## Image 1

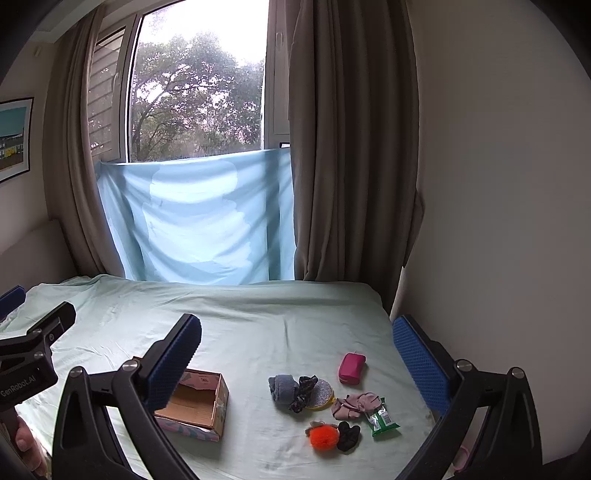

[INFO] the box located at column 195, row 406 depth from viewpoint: 19.6 inches
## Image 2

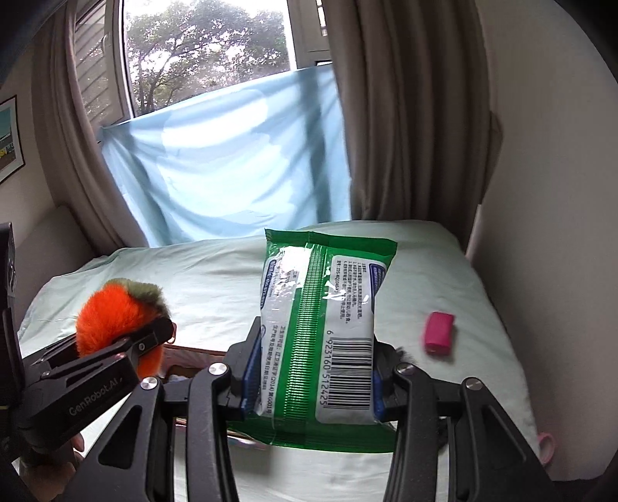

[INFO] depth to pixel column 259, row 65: 27.7 inches
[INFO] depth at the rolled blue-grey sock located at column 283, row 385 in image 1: 20.8 inches
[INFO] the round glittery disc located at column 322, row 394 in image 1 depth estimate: 22.1 inches
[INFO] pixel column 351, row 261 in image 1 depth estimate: 42.1 inches
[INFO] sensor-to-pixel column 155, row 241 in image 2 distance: 48.5 inches
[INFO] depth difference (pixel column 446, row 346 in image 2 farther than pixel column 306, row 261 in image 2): 12.7 inches
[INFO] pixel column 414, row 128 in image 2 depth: 25.5 inches
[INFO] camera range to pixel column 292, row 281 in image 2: 4.2 inches
